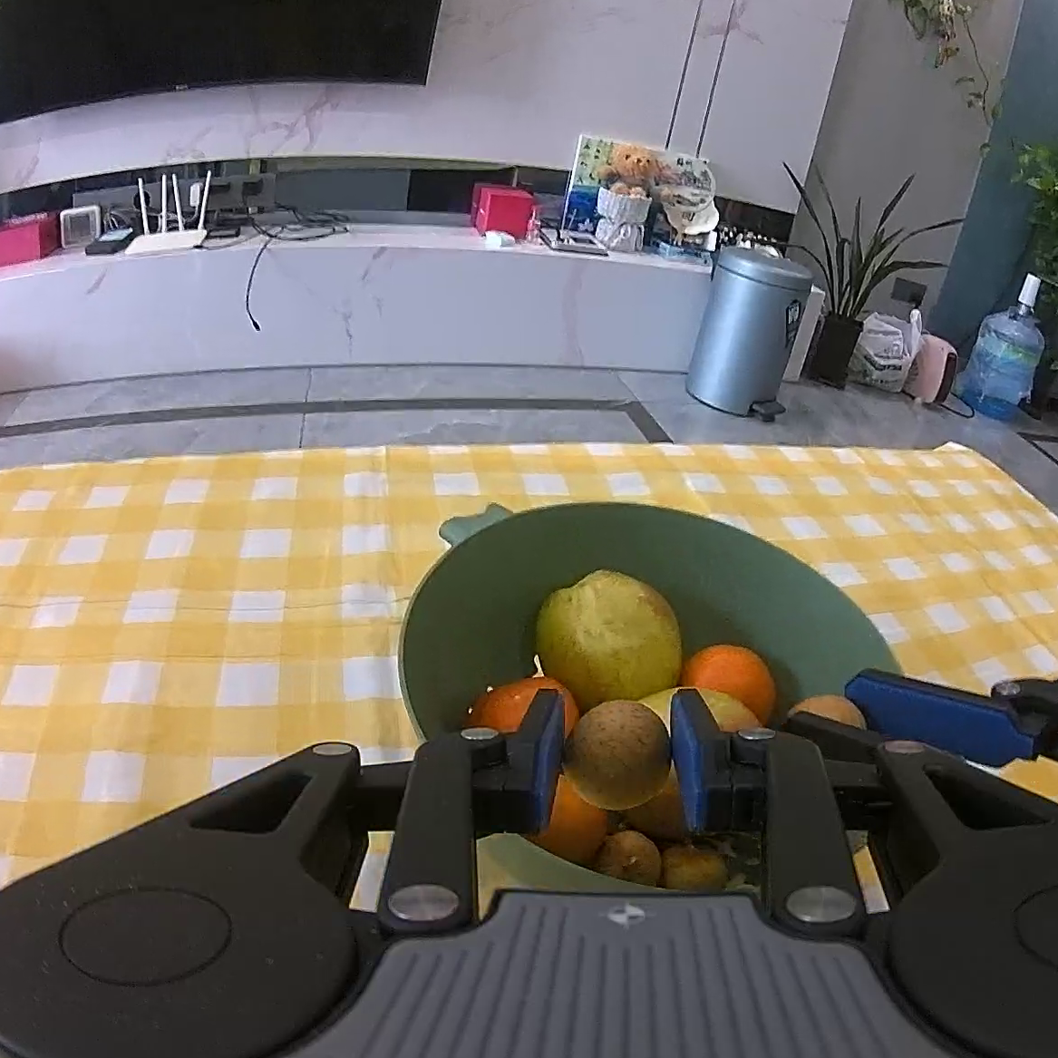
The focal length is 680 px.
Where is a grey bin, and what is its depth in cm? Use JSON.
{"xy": [760, 294], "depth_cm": 152.4}
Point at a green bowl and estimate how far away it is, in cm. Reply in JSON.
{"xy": [735, 588], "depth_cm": 32.4}
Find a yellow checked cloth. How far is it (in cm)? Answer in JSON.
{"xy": [115, 642], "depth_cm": 27.3}
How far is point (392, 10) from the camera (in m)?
1.127
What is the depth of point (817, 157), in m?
1.816
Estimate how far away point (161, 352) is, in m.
1.285
